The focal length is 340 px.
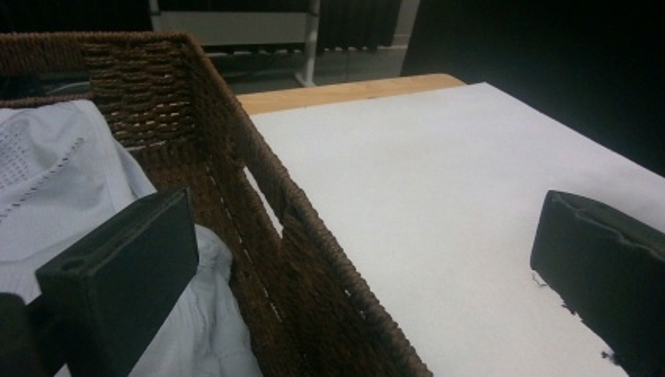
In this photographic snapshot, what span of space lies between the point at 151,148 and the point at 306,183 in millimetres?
164

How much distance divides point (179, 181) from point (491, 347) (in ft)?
0.984

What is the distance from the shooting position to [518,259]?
12.60 inches

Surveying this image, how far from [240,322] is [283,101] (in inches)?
15.39

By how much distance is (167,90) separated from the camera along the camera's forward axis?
32.6 centimetres

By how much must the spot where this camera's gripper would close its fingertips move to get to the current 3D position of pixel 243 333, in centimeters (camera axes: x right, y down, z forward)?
(-6.4, 8.5, 9.4)

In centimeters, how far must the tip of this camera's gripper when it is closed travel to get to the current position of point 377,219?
22.6

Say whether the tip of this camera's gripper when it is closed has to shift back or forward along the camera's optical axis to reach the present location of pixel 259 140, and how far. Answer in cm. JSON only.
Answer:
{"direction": "forward", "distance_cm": 8.2}

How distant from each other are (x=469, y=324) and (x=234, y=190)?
21.0 centimetres

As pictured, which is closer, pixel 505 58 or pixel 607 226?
pixel 607 226

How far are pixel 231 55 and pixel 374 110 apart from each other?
1920 millimetres

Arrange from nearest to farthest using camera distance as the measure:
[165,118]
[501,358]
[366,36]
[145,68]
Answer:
1. [501,358]
2. [145,68]
3. [165,118]
4. [366,36]

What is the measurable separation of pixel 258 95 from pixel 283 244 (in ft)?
1.338

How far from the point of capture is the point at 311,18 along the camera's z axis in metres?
1.736

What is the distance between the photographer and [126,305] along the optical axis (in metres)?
0.064

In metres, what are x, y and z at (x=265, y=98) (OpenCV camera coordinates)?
(-0.105, -0.143, 0.535)

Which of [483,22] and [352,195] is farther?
[483,22]

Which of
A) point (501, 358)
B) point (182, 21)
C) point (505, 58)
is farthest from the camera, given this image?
point (182, 21)

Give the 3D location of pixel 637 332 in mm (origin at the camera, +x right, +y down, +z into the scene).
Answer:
(57, 27, 63)

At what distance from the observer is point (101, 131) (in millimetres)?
248

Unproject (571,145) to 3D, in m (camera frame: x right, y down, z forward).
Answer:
(0.365, -0.067, 0.517)

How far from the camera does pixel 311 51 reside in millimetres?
1821

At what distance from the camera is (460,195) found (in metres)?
0.382

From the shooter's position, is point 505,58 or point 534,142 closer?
point 534,142

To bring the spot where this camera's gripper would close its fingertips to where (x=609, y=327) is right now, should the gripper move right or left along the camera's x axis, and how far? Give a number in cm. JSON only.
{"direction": "right", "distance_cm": 4.6}

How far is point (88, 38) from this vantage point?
272 millimetres

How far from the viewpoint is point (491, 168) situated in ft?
1.426
